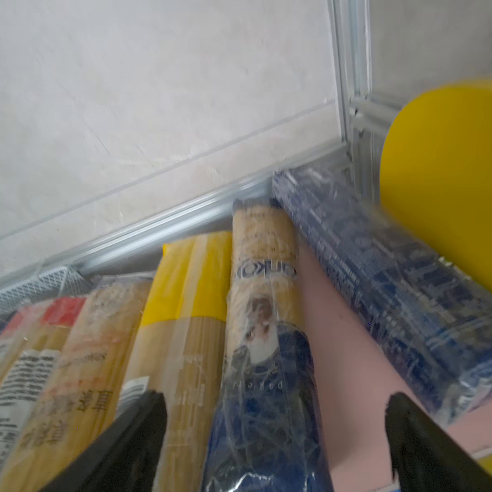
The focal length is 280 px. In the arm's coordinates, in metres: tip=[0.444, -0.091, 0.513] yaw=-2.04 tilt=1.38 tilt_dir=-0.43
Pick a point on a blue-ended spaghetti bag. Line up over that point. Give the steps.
Blue-ended spaghetti bag: pixel (265, 453)
Going straight down, the gripper lands at: (302, 463)
Error right in the picture ≈ -0.018 m
Error up in the picture ≈ 0.004 m
Picture right, in the arm's axes = (cos(yaw), sin(yaw)) = (cos(-2.04), sin(-2.04)) = (-0.452, -0.892)
Picture up, in the arm's axes = (-sin(yaw), cos(yaw)) = (0.892, -0.452)
Move = error right × picture right + error up × picture up = -0.018 × (-0.452, -0.892) + 0.004 × (0.892, -0.452) = (0.012, 0.014) m
New position = tip + move = (0.444, -0.091) + (0.012, 0.014) = (0.456, -0.077) m
Distance to move = √(0.012² + 0.014²) = 0.018 m
Lined up to begin with (within 0.02 m)? 0.018 < 0.02, so yes
